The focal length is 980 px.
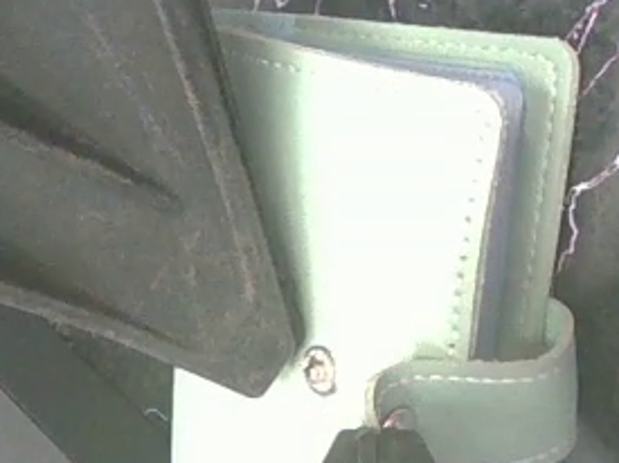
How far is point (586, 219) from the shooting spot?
0.16m

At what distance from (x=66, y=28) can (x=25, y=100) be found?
1.2cm

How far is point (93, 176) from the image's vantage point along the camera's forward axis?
0.477 feet

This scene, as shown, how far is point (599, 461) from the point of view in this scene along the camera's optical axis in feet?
0.54

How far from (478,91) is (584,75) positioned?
2.7 centimetres

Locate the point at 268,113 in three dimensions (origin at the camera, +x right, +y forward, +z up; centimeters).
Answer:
(-0.6, 16.1, 1.9)

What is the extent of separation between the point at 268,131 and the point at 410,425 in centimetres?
5.3

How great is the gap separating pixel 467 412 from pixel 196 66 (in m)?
0.06

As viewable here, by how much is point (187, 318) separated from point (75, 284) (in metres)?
0.02

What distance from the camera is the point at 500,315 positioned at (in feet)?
0.51

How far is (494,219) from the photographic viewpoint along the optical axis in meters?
0.14

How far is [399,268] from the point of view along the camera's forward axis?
0.15 m

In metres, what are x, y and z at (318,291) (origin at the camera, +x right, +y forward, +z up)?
(0.002, 0.162, -0.010)

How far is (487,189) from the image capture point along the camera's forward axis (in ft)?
0.46

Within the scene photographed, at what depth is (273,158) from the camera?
0.531ft

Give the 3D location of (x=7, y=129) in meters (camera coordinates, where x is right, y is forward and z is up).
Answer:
(-0.040, 0.137, 0.013)

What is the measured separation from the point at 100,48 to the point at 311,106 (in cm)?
3.3

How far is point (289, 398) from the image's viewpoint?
17.2 centimetres
